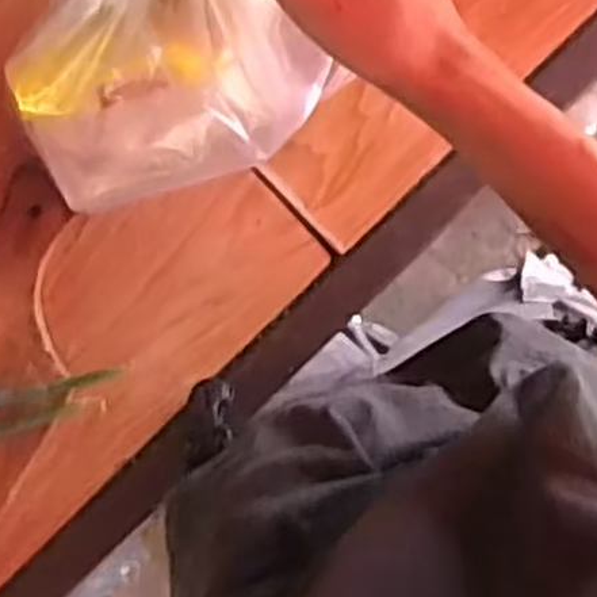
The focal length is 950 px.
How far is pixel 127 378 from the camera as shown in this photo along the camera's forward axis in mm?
653

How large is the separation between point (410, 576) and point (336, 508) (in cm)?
11.4

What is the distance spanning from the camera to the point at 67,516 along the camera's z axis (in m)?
0.668

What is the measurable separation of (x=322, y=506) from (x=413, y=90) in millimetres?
233

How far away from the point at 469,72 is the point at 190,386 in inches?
13.67

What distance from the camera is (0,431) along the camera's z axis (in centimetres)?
65.1

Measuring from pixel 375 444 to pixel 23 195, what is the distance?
0.304m

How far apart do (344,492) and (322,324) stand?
0.164m

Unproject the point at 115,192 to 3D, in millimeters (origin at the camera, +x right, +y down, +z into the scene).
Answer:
(-118, -68, 601)

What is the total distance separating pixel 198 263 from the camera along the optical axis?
0.658 metres

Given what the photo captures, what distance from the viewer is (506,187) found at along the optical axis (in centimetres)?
39.9

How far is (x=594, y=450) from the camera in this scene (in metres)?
0.449

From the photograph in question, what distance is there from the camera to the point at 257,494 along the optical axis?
523 millimetres

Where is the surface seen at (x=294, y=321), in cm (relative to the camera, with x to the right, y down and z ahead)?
(-0.3, 1.4, 64.7)

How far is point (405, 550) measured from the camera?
1.333ft

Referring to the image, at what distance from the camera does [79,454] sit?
0.657 metres

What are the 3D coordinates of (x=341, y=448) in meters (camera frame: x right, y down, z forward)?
(0.022, 0.078, 0.521)
